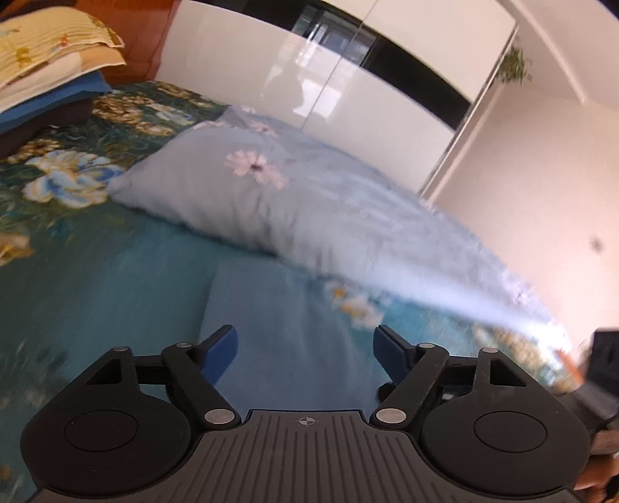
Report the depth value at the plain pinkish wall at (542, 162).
about 78.5 in

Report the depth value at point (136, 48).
about 30.7 in

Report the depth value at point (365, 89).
about 61.1 in

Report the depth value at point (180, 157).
about 16.2 in

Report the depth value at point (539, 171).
about 79.4 in

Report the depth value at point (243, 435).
about 2.1 in

